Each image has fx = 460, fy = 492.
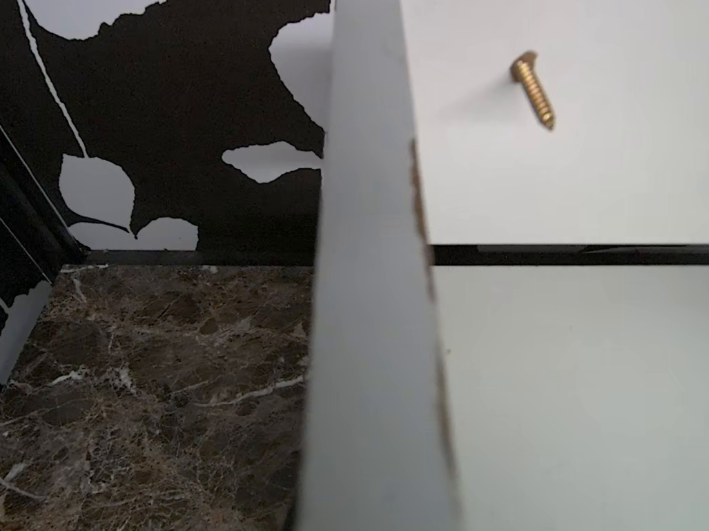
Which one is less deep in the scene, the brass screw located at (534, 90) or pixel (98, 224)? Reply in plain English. The brass screw located at (534, 90), by the look of it.
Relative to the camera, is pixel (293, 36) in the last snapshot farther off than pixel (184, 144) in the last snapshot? no
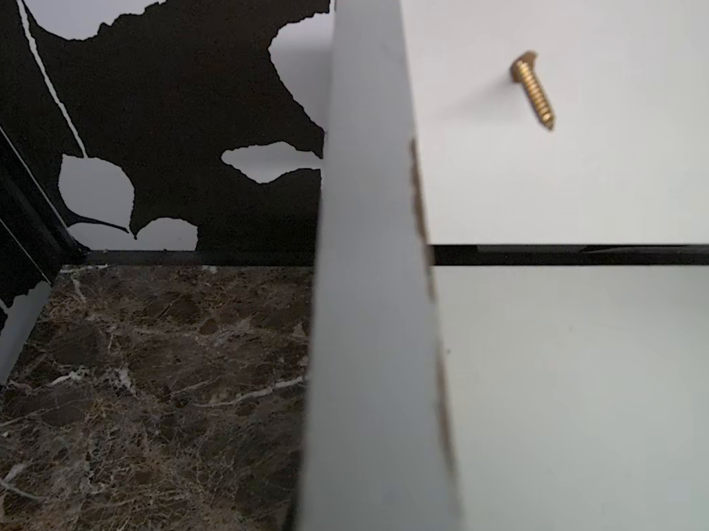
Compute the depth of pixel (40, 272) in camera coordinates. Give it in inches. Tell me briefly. I'd estimate 19.9 inches.
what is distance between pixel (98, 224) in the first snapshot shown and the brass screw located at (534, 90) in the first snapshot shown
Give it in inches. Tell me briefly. The distance is about 20.1 inches.
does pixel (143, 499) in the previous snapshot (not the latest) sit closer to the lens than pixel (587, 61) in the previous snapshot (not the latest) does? no
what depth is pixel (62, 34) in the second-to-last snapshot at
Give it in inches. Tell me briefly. Depth: 13.4 inches.
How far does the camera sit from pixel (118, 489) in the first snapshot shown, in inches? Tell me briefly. Looks like 14.9 inches.
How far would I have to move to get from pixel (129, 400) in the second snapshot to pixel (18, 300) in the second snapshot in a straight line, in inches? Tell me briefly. ~7.0 inches
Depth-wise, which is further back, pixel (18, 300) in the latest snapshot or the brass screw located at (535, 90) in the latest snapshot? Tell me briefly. That would be pixel (18, 300) in the latest snapshot.
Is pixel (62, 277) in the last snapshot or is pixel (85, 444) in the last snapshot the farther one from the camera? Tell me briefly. It's pixel (62, 277) in the last snapshot.
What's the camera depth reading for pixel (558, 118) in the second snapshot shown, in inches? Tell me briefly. Roughly 4.4 inches.
